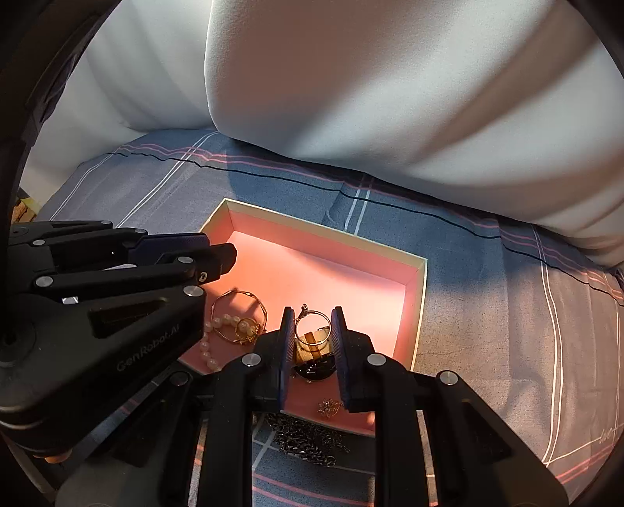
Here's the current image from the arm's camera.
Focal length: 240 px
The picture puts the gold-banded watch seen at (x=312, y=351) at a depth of 14 centimetres.
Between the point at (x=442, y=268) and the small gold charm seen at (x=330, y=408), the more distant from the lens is the point at (x=442, y=268).
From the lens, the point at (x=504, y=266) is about 22 centimetres away.
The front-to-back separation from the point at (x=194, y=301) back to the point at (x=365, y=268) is 16 centimetres.
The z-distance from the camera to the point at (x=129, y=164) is 37 centimetres.
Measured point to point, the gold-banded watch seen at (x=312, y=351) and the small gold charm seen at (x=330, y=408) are 7 centimetres apart.
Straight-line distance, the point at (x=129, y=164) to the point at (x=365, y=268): 49 centimetres.
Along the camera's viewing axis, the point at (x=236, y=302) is 21 centimetres out.
